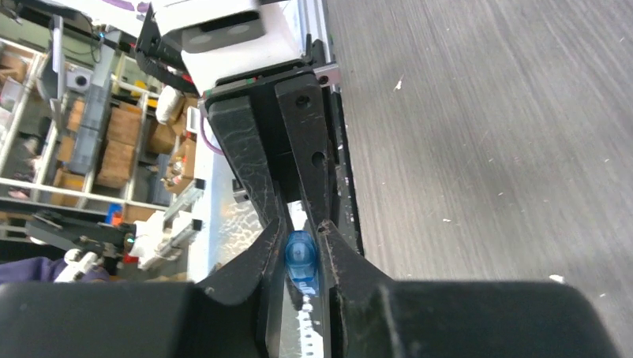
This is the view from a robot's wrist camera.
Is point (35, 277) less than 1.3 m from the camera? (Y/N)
Y.
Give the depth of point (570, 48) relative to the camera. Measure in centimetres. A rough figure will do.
30 cm.
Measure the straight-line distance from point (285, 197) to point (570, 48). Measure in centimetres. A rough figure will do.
28 cm.
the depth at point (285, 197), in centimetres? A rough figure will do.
23 cm.
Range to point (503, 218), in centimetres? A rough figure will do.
31 cm.
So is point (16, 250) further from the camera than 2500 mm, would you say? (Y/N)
Y.
